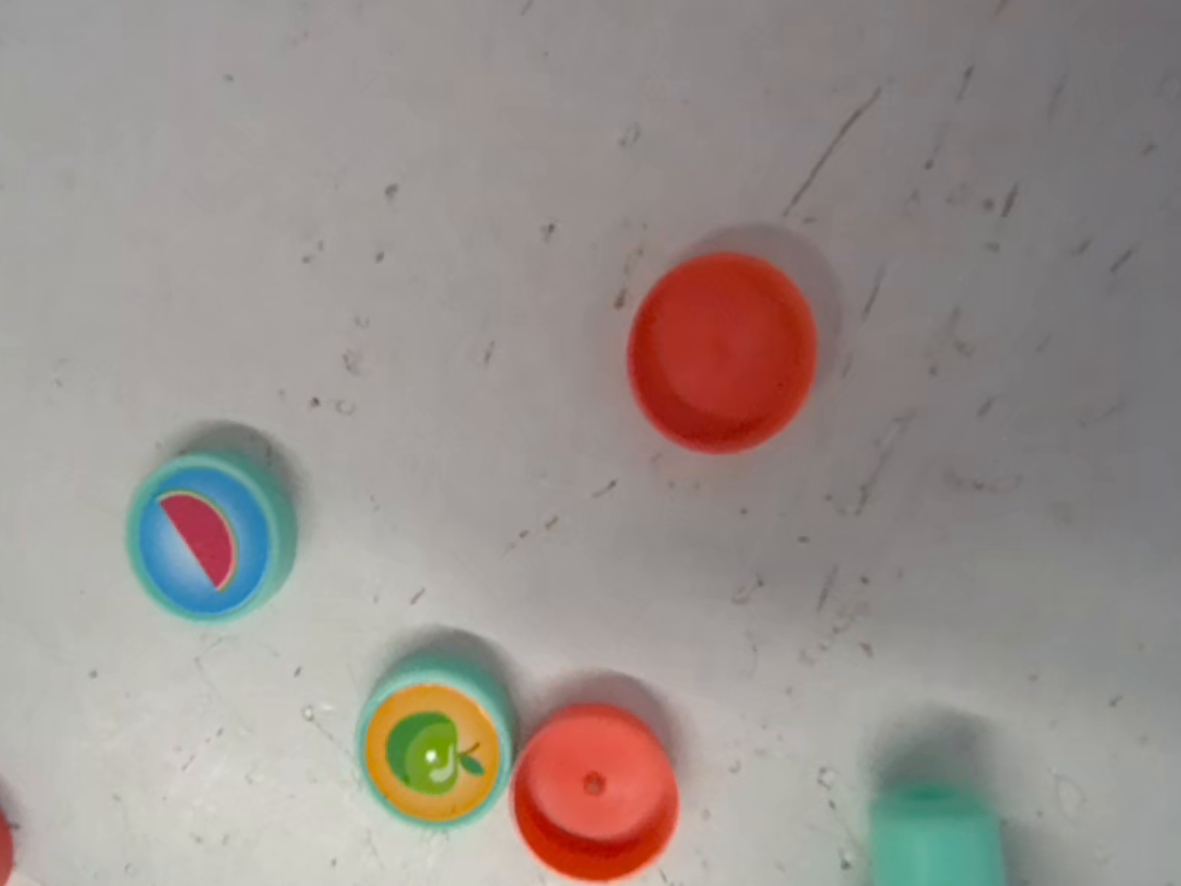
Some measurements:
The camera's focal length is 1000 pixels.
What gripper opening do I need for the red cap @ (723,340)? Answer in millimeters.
Something like 27 millimetres.
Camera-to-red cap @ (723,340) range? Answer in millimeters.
It's 146 millimetres away.
